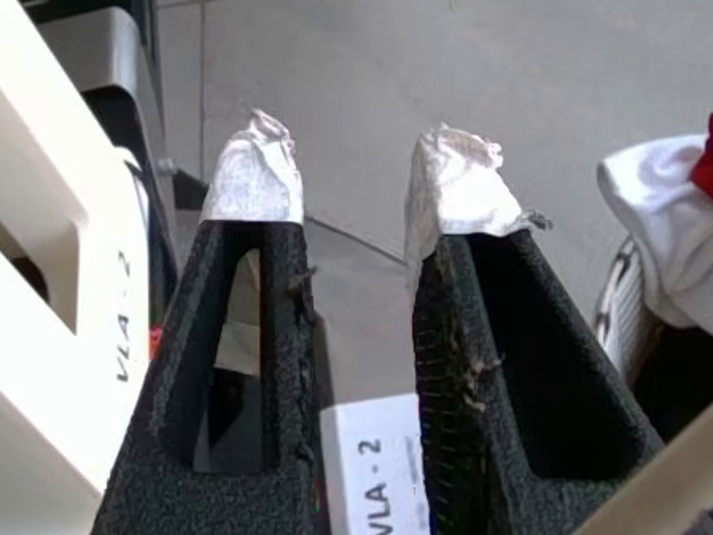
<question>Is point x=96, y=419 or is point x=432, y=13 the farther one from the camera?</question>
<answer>The farther one is point x=432, y=13.</answer>
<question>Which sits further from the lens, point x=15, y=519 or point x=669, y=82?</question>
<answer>Point x=669, y=82 is the farther one.</answer>
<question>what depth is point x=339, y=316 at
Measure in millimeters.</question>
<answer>It's 691 mm away.</answer>
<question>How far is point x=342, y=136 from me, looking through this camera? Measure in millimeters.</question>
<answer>About 1106 mm.</answer>
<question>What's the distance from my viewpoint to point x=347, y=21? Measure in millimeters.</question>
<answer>Looks like 1194 mm.</answer>
